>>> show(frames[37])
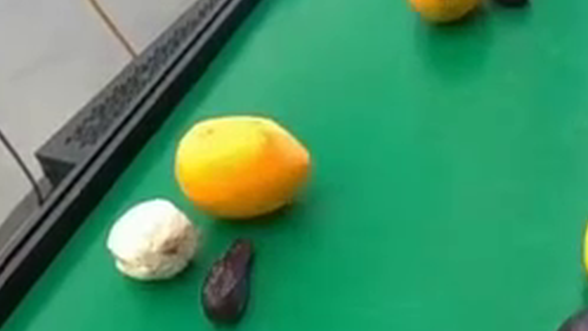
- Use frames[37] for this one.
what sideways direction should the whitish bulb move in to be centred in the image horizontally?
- Right
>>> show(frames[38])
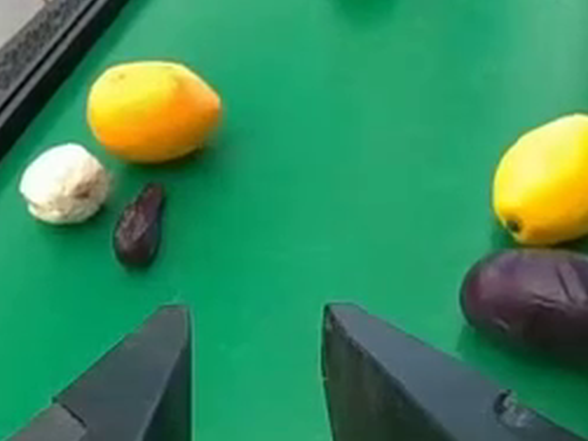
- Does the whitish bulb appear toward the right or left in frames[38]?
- Left
